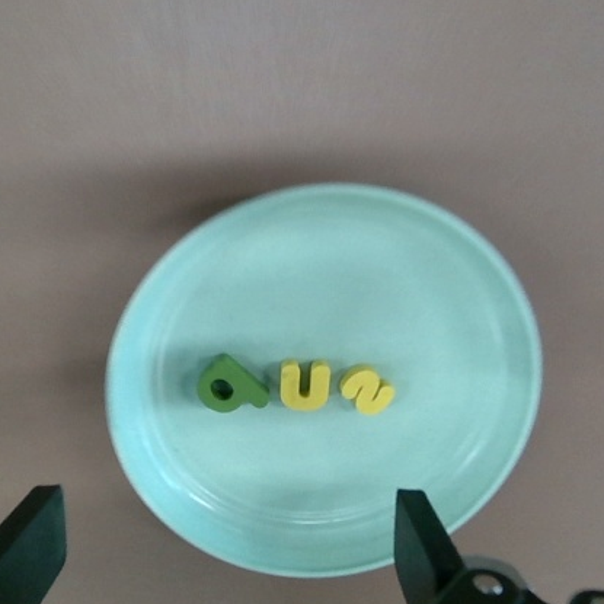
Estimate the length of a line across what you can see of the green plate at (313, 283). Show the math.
True size ~ 19.6 cm
Edges: (127, 476), (518, 281)
Apparent size = sqrt((518 - 127)**2 + (476 - 281)**2) = 437 px
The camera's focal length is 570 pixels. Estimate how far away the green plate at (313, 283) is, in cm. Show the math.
Depth = focal length * true size / apparent size = 570 * 19.6 / 437 = 25.6 cm
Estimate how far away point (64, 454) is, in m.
0.289
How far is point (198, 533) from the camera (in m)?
0.279
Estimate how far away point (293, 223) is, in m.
0.247
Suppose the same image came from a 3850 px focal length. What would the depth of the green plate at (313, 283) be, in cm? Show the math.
Depth = focal length * true size / apparent size = 3850 * 19.6 / 437 = 172.7 cm
